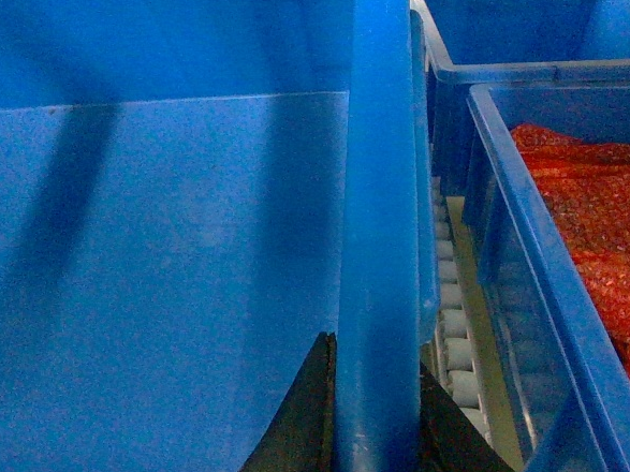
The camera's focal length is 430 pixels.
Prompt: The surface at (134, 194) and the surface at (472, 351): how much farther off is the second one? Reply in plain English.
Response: Close to 4.3 inches.

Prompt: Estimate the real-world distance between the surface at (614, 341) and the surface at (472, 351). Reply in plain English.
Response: About 5.4 inches.

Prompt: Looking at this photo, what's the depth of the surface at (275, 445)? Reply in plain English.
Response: The camera is 2.6 inches from the surface at (275, 445).

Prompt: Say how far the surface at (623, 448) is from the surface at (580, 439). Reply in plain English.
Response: 1.3 inches

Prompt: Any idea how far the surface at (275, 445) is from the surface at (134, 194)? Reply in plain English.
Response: Looks like 10.7 inches.

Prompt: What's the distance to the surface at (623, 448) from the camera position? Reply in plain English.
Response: 6.9 inches from the camera.

